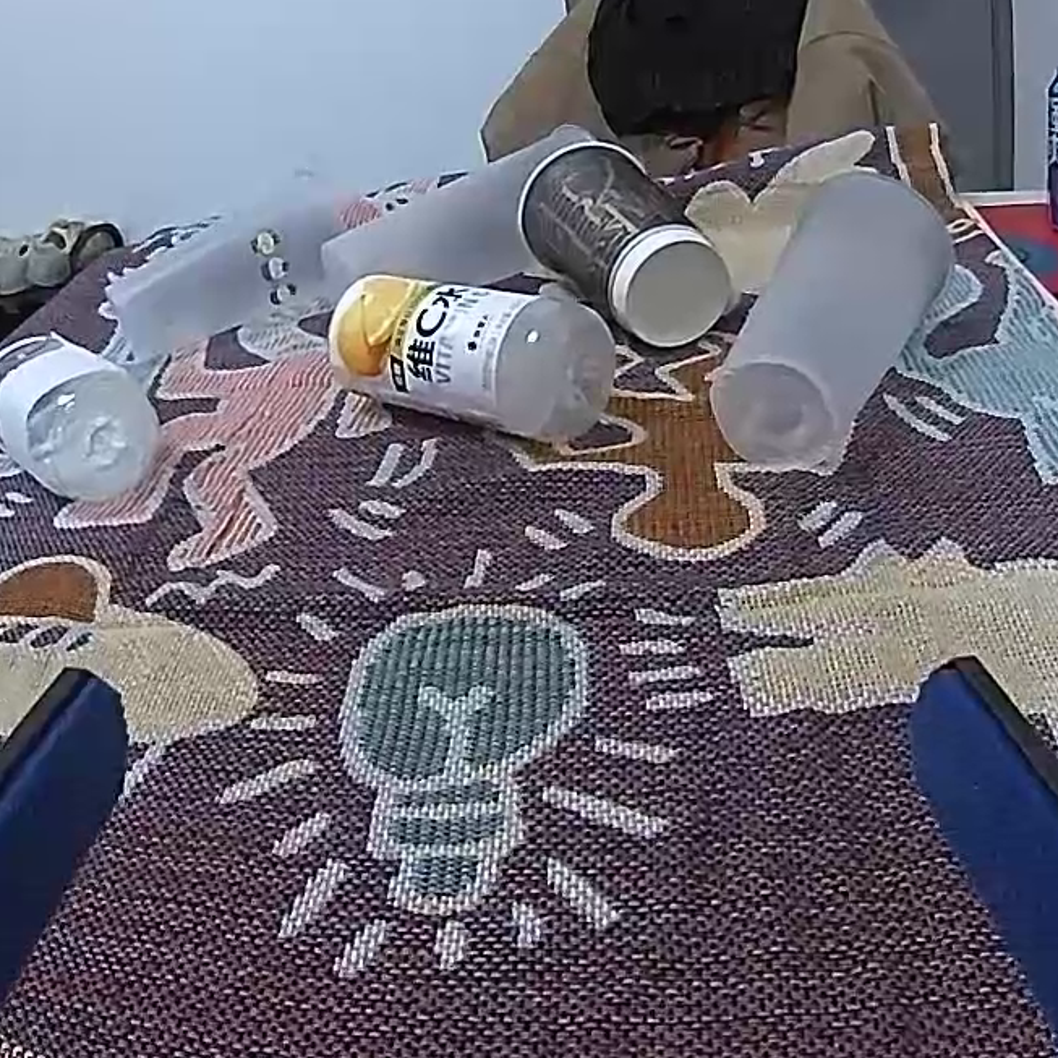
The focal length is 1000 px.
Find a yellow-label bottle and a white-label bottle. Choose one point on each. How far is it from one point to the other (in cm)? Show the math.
Yellow-label bottle: pixel (472, 354), depth ~ 43.4 cm
White-label bottle: pixel (67, 410), depth ~ 43.6 cm
Gap across the image ~ 19.4 cm
Depth gap = 43.6 - 43.4 = 0.2 cm
Distance = sqrt(gap across the image**2 + depth gap**2) = sqrt(19.4**2 + 0.2**2) = 19.4 cm
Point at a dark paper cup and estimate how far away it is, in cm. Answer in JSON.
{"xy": [621, 240], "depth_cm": 51.2}
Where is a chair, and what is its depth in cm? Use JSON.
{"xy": [728, 68], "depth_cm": 111.2}
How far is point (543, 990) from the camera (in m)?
0.21
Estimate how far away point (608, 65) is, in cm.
120.3
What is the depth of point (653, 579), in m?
0.35
